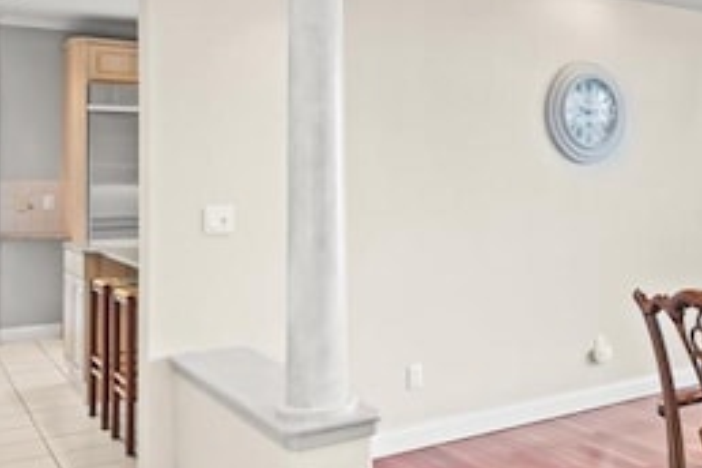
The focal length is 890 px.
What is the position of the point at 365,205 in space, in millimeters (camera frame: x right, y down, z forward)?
(90, -142, 4406)

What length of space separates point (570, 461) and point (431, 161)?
1605mm

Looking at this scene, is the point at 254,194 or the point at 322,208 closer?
the point at 322,208

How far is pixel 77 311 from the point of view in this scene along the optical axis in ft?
19.7

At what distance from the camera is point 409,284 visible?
454cm

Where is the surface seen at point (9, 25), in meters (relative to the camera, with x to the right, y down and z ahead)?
(-2.65, -1.70, 7.88)

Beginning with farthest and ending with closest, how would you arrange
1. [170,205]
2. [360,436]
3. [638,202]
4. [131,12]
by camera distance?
[131,12] > [638,202] > [170,205] > [360,436]

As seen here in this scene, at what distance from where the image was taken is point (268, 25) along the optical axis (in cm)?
410

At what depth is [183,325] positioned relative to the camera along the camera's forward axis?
4.01 m

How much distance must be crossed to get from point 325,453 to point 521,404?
2161 millimetres

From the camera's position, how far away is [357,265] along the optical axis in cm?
441

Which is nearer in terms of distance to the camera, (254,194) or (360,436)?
(360,436)

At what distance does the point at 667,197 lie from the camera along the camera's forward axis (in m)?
5.31

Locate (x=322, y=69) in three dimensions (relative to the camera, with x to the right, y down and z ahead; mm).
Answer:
(-82, -546, 3012)

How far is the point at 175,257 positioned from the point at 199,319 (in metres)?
0.29

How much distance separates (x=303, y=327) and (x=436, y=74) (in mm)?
1950

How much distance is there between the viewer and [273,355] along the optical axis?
4.22 metres

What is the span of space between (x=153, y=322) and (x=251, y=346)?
0.43 metres

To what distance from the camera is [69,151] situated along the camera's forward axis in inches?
307

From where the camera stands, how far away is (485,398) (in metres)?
4.76

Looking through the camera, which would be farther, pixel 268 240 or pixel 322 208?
pixel 268 240

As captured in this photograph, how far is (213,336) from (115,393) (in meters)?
1.08

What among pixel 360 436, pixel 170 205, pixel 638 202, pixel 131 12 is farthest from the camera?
pixel 131 12
